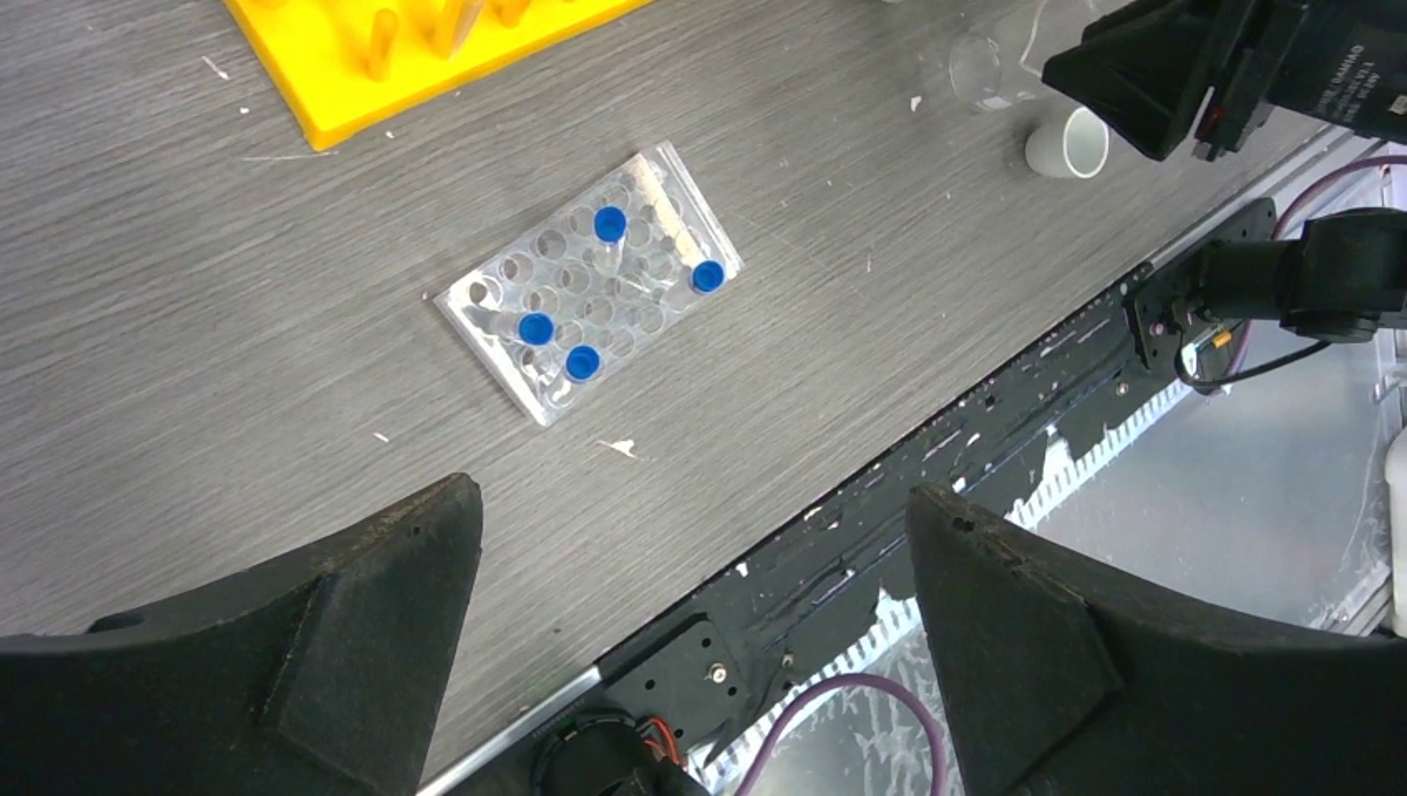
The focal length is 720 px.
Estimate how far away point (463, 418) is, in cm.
35.1
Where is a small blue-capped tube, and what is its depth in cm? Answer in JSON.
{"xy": [705, 277], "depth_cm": 30.8}
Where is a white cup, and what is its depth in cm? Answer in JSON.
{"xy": [1067, 145], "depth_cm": 45.9}
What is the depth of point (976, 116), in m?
0.469
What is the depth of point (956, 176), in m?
0.469
